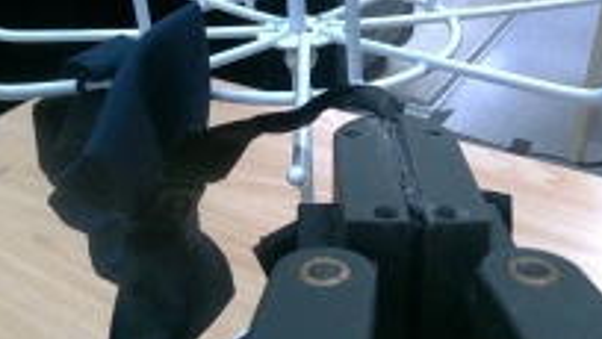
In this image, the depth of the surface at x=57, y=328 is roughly 37.5cm.
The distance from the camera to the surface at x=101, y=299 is 39.2cm.
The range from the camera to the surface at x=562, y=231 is 42.6cm.
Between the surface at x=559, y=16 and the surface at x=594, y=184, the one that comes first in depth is the surface at x=594, y=184.
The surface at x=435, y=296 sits 8.2cm from the camera.
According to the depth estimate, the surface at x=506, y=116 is 181.4cm from the camera.
